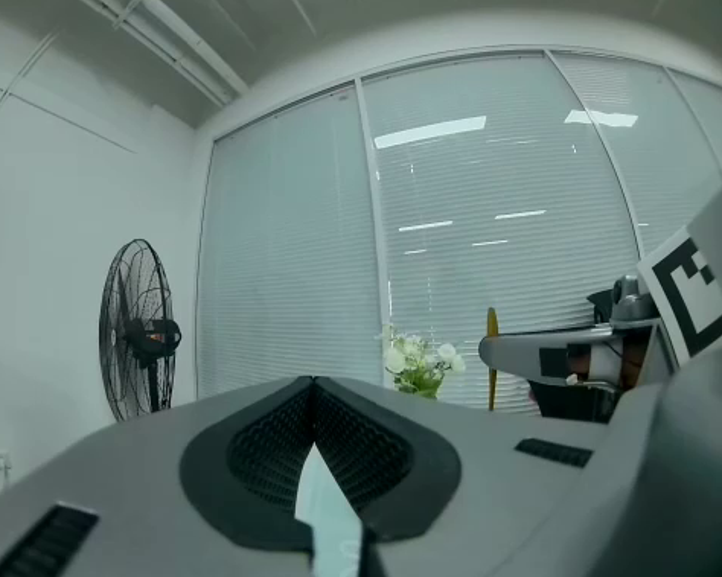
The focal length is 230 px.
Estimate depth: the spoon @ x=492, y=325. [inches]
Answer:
7.0
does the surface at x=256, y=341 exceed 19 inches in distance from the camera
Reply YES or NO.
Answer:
YES
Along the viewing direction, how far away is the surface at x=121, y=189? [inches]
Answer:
32.3
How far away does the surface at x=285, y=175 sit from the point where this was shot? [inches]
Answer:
42.4
